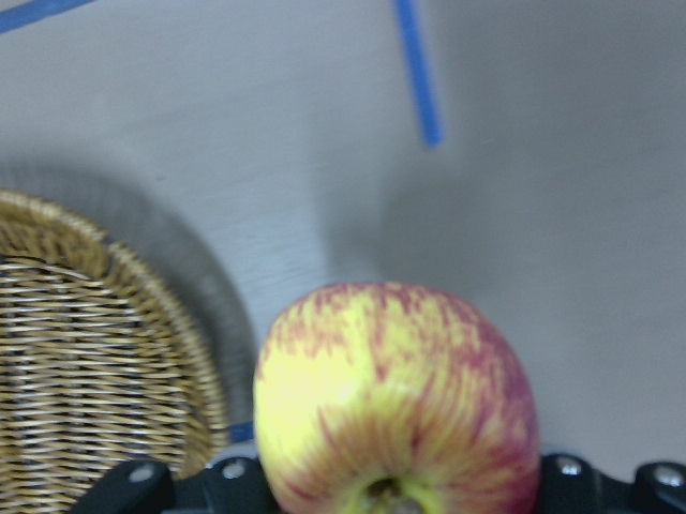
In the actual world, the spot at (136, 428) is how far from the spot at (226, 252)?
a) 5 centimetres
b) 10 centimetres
b)
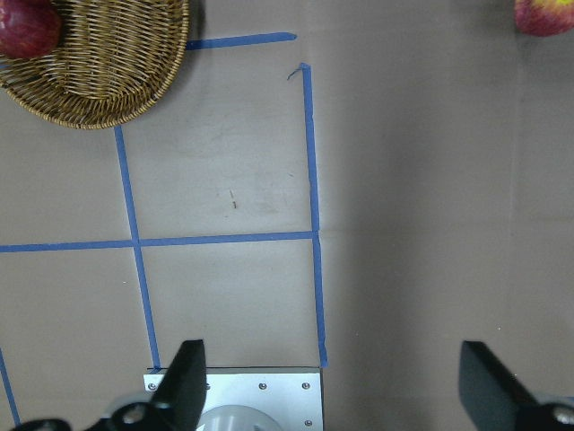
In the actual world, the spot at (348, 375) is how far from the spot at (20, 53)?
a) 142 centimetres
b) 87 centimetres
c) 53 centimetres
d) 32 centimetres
c)
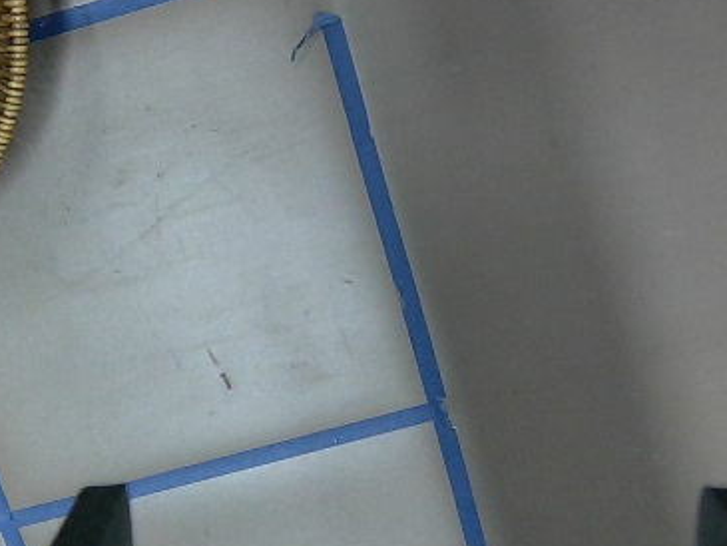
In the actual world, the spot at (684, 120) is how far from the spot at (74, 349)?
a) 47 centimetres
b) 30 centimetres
b)
